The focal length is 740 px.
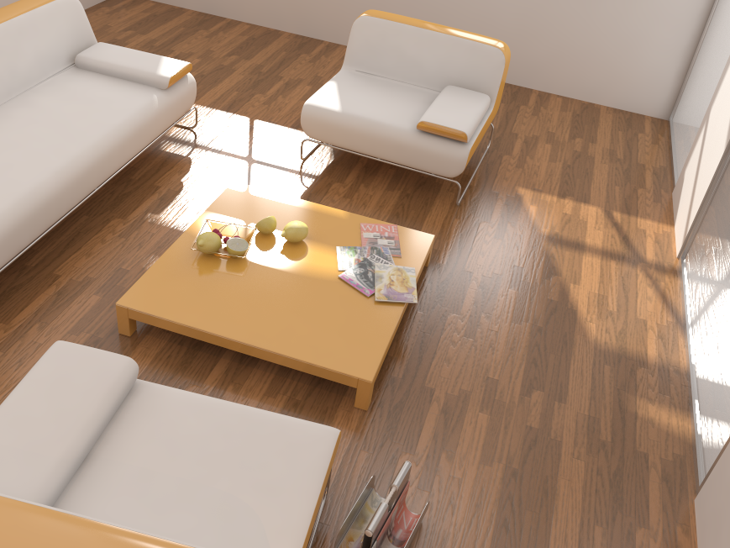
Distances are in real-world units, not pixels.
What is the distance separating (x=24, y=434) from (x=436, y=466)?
1290mm

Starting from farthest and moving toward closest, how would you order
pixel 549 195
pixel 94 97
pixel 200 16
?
1. pixel 200 16
2. pixel 549 195
3. pixel 94 97

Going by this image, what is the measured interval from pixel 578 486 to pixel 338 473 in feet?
2.69

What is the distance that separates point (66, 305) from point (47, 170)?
57cm

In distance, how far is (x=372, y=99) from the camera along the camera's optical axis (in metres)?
3.99

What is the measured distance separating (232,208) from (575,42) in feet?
9.67

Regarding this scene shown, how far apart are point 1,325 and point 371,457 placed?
148cm

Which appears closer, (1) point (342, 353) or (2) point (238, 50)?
(1) point (342, 353)

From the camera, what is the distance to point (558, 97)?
526 centimetres

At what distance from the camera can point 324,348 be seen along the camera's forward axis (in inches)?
107

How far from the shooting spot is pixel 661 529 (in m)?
2.44

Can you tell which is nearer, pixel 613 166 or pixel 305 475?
pixel 305 475

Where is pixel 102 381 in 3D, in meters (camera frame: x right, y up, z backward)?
(-0.73, -0.30, -2.11)

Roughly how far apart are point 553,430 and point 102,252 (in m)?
2.01

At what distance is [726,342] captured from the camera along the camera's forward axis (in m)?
2.71

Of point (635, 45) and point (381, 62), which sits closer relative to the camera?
point (381, 62)

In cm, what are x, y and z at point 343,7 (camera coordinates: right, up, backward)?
(-16, 195, -541)

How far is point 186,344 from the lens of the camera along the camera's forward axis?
2.87m

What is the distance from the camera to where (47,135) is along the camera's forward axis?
3269 millimetres

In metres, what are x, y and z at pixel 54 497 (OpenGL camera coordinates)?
(-0.76, -0.54, -1.85)

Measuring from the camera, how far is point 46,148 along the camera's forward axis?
319 centimetres

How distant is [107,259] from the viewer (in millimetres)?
3219

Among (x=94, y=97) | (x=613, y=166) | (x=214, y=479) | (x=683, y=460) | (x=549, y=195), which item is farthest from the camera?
(x=613, y=166)
